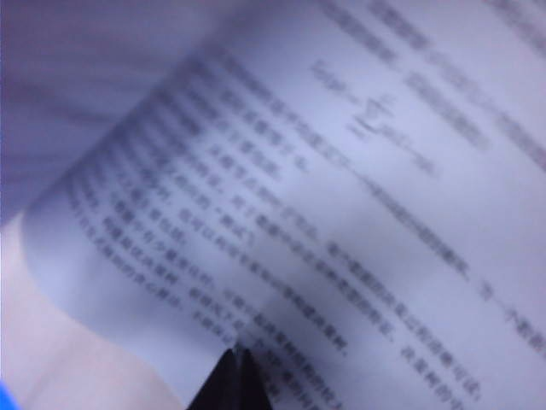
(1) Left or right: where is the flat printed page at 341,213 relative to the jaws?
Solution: Right.
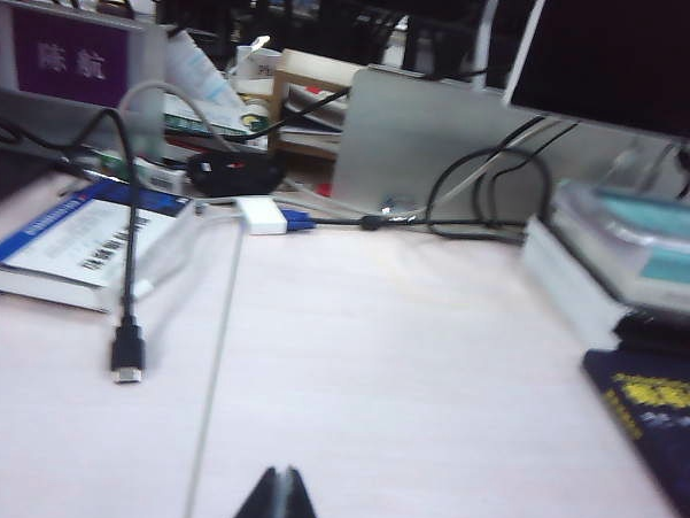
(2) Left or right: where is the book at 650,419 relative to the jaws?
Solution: Right.
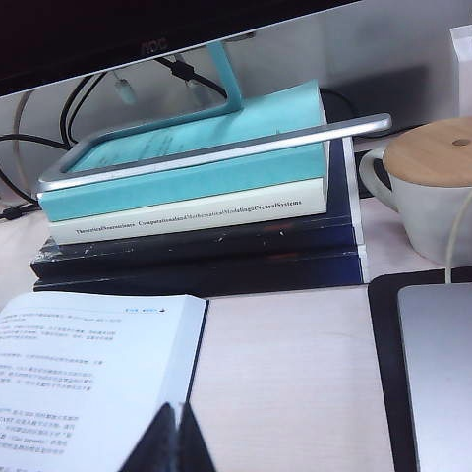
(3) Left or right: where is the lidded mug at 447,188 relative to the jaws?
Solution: Right.
